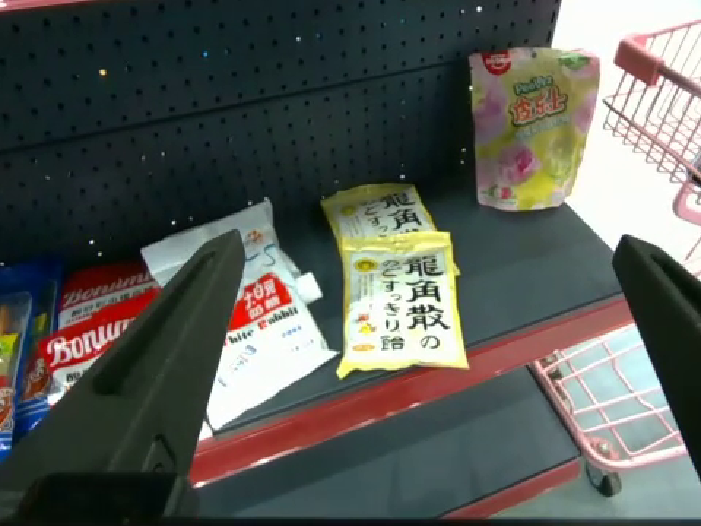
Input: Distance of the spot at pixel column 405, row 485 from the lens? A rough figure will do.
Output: 0.79m, roughly.
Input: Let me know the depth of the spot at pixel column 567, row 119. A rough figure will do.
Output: The camera is 0.59m from the spot at pixel column 567, row 119.
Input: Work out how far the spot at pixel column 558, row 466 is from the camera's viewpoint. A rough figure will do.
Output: About 0.79m from the camera.
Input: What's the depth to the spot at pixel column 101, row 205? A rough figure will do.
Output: About 0.60m from the camera.
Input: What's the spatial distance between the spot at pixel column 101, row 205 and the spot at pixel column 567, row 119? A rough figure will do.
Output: Estimated: 0.58m.
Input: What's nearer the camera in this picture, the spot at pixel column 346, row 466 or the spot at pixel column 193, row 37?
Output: The spot at pixel column 193, row 37.
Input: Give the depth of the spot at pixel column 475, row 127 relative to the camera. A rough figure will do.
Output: The spot at pixel column 475, row 127 sits about 0.61m away.
